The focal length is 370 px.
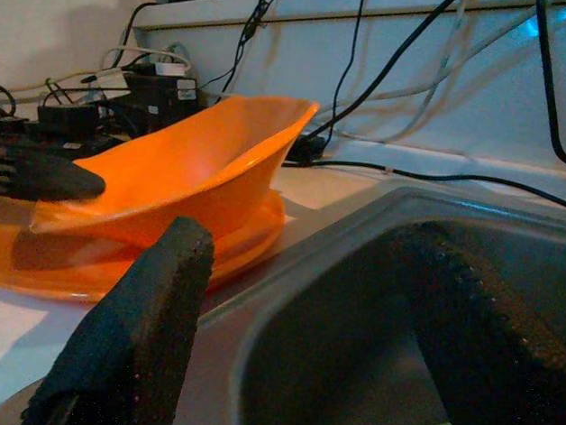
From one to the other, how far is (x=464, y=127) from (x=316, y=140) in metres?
0.200

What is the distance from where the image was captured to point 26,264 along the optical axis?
22.1cm

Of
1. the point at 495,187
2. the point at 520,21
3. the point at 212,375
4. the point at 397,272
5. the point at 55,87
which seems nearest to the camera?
the point at 397,272

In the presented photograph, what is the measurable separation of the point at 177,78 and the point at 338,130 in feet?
1.031

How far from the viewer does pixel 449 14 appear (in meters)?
0.406

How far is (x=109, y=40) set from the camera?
2.507ft

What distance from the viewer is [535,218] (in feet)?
1.207

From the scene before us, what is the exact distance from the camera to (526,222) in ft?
1.189

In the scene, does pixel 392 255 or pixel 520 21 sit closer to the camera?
pixel 392 255

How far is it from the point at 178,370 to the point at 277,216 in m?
0.229

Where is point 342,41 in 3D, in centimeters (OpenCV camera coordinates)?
(8.2, -23.8, 49.8)

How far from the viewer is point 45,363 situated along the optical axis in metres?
0.162

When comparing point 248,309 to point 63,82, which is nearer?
point 248,309

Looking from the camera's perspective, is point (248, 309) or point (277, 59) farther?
point (277, 59)

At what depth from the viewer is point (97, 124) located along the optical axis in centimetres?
52.9

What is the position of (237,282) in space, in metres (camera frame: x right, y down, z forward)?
(-0.029, 0.044, 0.228)

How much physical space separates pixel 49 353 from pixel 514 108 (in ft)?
1.568

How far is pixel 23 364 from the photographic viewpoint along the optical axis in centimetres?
16.2

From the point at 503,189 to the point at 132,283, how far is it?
464 mm

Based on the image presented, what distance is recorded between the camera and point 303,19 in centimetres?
53.0

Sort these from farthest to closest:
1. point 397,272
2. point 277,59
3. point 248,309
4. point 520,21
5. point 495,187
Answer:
point 277,59 → point 495,187 → point 520,21 → point 248,309 → point 397,272

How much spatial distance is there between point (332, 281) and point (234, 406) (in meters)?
0.140

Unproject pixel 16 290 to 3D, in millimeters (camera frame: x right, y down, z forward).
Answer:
(-146, 42, 196)
